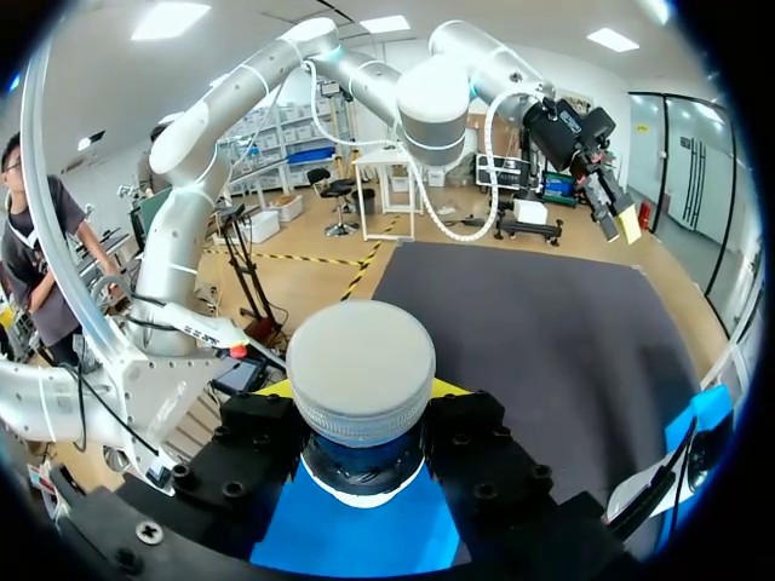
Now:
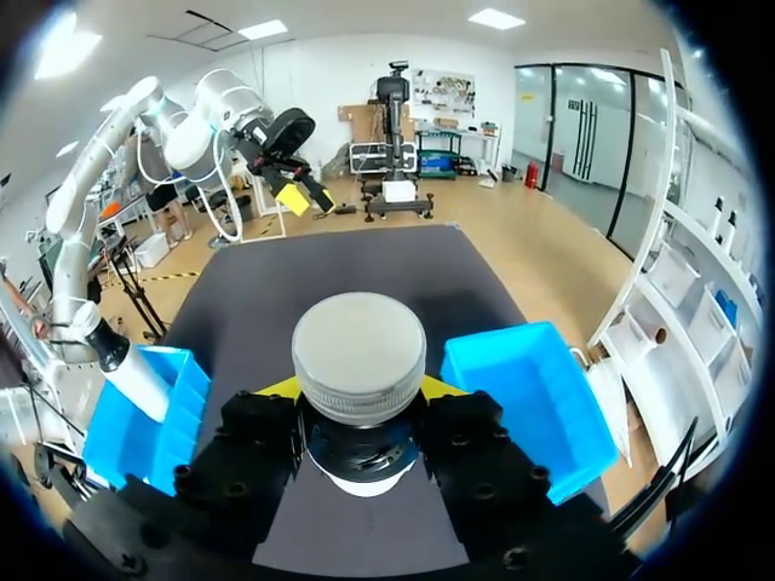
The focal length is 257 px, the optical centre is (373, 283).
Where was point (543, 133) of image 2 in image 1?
[656, 170]
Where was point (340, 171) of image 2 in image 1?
[464, 180]
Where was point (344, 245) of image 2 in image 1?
[562, 274]
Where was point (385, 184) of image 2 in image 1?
[518, 202]
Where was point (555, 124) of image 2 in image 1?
[668, 161]
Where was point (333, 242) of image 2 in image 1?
[549, 268]
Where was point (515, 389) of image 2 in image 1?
out of view
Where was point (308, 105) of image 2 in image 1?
hidden
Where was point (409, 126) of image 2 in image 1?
hidden
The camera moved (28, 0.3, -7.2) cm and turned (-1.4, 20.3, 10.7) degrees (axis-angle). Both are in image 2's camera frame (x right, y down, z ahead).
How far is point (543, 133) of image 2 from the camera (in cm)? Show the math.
Match in image 1: (656, 170)
Lens distortion: too large to triangulate
Depth ≈ 290.3 cm
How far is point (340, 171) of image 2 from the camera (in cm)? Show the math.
Match in image 1: (464, 180)
Lens distortion: too large to triangulate
Depth ≈ 367.0 cm
